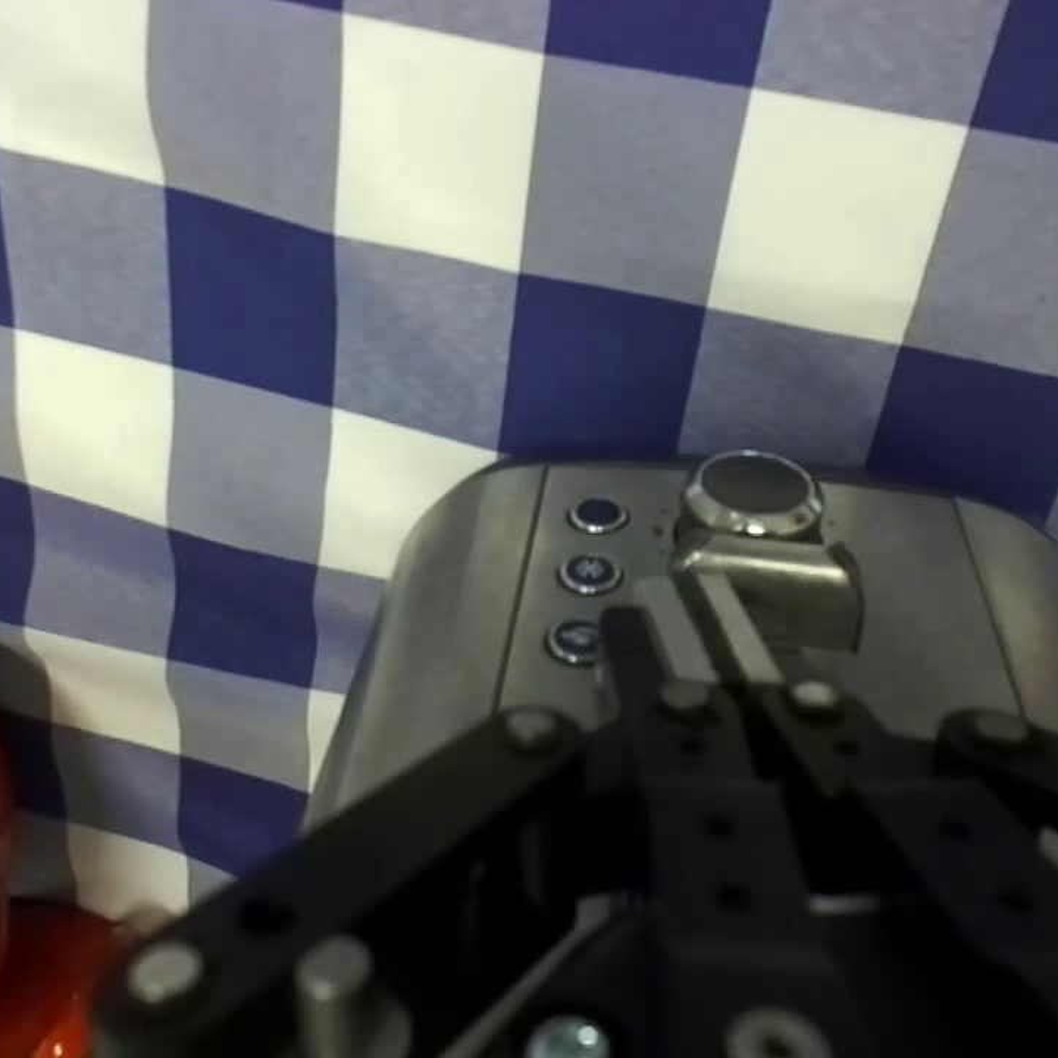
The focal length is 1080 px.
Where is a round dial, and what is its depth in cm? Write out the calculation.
Pixel: (753, 492)
Edge pixels: (684, 495), (820, 495)
Span in the image = 820 - 684 = 136 px
Physical span: about 2.3 cm
Depth = focal length * physical span / span in the image = 1080 * 2.3 / 136 = 18.3 cm
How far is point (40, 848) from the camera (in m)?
0.360
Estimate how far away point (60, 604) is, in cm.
31.4
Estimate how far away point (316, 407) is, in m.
0.267
